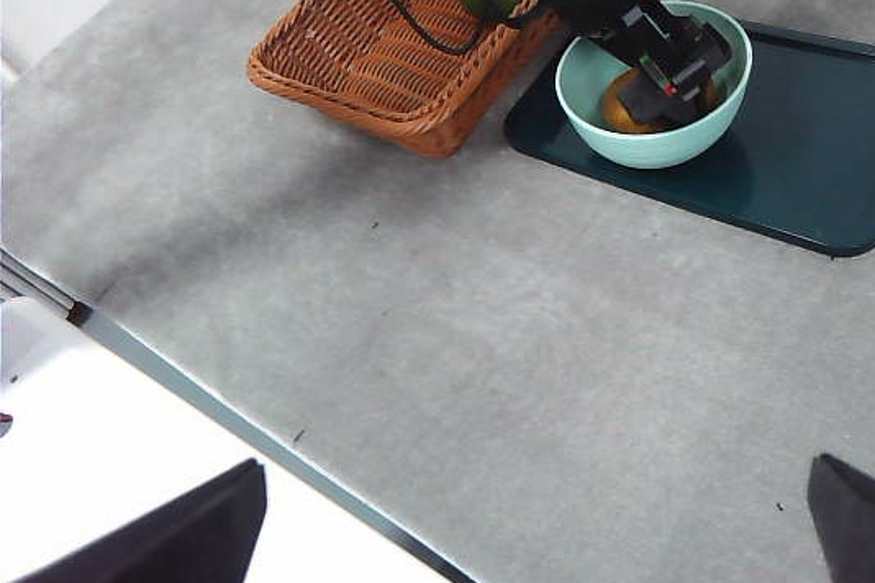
Looking down the gripper's axis, how far ahead of the tips is the black tray at pixel (813, 169)? Say it as you would aloud.
thirty-five centimetres
Teleop check — nudging the hand 28 centimetres forward, would it still be short of the mint-green bowl at pixel (587, 67)?
yes
what's the in-plane offset to the mint-green bowl at pixel (587, 67) from the tool tip's line
Say it as you would aloud.
three centimetres right, then four centimetres up
What is the lateral distance, with direction, from the gripper tips to the black tray at pixel (813, 169)? Say it as you would aloud.
seventeen centimetres right
